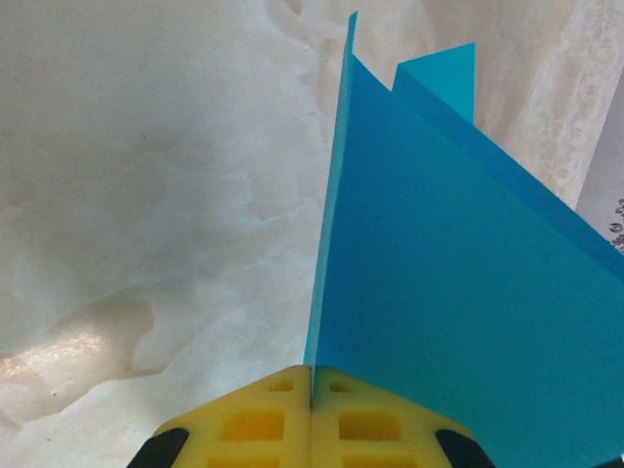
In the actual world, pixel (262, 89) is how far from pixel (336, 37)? 3.5 centimeters
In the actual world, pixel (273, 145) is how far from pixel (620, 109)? 61.3 centimeters
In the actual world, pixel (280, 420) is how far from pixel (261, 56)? 9.1 centimeters
